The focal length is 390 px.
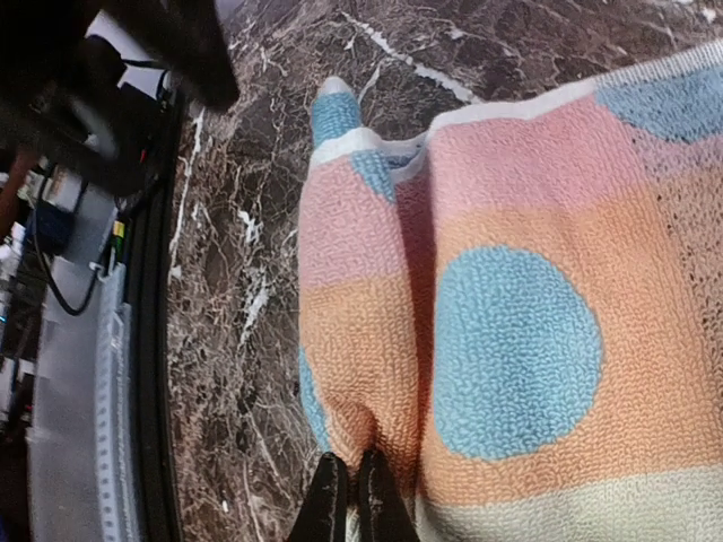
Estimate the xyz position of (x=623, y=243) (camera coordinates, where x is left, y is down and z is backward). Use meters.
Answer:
(-0.062, -0.007, -0.073)

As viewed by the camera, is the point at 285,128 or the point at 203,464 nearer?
the point at 203,464

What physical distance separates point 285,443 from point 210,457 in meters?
0.051

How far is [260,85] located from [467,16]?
0.507ft

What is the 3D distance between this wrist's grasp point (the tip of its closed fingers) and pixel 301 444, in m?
0.039

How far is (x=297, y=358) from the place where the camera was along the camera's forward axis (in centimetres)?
14.1

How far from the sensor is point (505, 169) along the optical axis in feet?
0.298

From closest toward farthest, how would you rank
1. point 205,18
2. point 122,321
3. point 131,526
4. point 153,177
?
1. point 205,18
2. point 131,526
3. point 122,321
4. point 153,177

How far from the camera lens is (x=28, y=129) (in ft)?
0.263

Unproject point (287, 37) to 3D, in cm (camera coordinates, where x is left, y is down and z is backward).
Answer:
(4.8, -17.5, -25.1)

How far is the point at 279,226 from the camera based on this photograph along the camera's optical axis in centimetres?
17.5

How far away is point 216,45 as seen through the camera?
0.088 meters

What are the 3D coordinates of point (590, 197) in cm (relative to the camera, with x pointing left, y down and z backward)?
(-5.8, -1.8, -8.1)

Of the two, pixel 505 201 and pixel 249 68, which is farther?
pixel 249 68

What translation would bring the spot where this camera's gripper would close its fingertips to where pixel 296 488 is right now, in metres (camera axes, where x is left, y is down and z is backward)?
(0.020, 0.025, -0.028)

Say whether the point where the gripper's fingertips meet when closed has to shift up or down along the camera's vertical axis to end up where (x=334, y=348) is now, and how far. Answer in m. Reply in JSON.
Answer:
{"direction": "up", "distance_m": 0.033}

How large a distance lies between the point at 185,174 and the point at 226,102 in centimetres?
21.1

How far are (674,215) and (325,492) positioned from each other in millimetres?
99

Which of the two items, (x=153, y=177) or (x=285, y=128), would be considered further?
(x=153, y=177)

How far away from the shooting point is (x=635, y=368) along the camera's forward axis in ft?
0.211

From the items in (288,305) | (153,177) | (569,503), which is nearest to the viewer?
(569,503)

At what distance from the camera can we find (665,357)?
6.1 cm

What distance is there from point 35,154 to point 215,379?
0.123 metres

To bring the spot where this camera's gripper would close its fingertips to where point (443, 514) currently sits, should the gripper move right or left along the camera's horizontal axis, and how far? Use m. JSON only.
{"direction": "right", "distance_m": 0.020}

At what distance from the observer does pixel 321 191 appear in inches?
4.09

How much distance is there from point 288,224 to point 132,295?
174mm

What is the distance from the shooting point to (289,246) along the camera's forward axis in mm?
165
